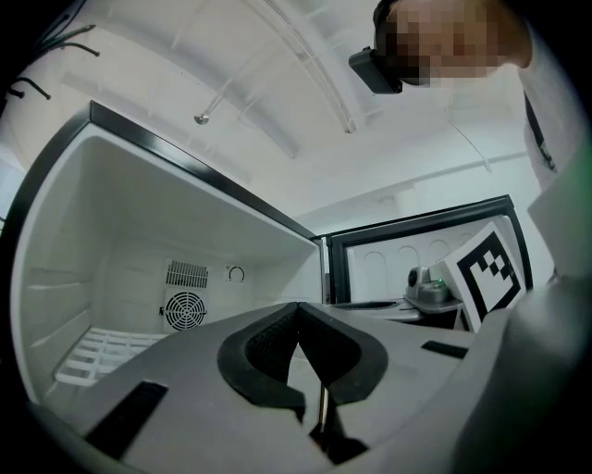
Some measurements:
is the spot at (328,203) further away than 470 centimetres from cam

No.

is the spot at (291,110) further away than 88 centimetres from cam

Yes.

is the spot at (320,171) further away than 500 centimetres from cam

No.

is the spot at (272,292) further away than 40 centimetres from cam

No.

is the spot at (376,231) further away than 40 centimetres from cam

No.

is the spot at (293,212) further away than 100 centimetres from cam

Yes.

